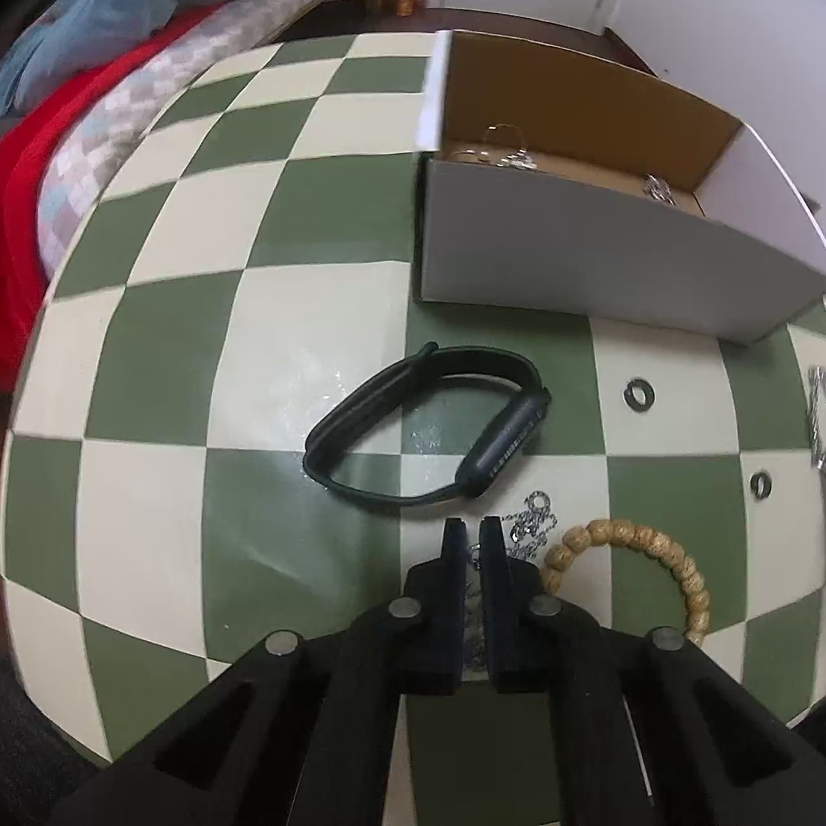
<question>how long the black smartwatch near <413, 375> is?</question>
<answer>0.071 m</answer>
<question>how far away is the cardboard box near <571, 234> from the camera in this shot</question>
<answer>0.113 m</answer>
